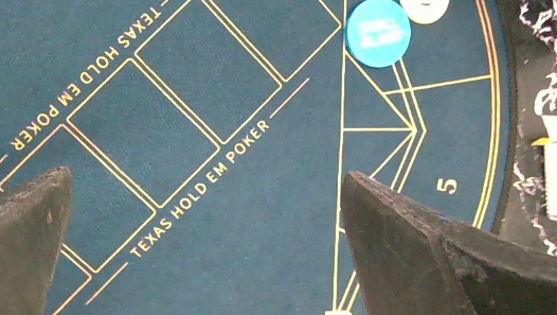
How far off is pixel x=205, y=216 from whoever took this picture?
(A) 19cm
(B) 56cm
(C) 33cm
-> (C) 33cm
Quick one: pixel x=533, y=261 or pixel x=43, y=206, which is farther out from the camera?
(A) pixel x=43, y=206
(B) pixel x=533, y=261
-> (A) pixel x=43, y=206
Could you estimate how far pixel x=261, y=42 is from the camera?
(A) 32cm
(B) 19cm
(C) 11cm
-> (A) 32cm
